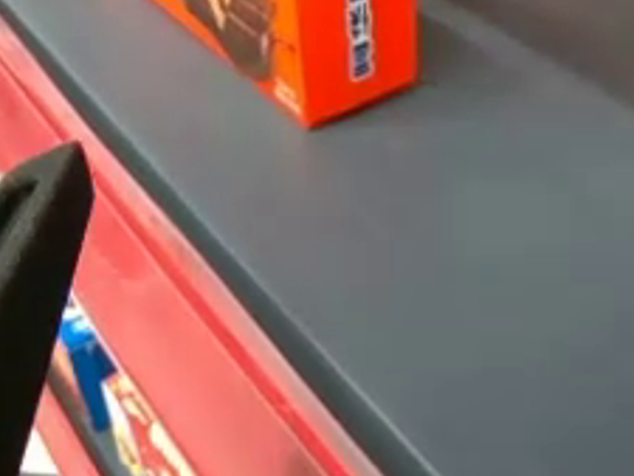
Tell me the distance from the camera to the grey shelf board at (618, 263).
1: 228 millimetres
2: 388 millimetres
1: 228 millimetres

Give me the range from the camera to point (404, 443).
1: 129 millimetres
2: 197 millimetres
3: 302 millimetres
2: 197 millimetres

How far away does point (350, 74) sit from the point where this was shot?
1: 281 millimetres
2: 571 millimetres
1: 281 millimetres

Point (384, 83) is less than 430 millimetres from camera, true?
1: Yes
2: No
1: Yes

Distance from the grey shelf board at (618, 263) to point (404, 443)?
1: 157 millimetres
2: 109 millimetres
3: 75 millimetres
3: 75 millimetres

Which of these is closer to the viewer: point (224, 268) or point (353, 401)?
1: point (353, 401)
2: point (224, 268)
1: point (353, 401)

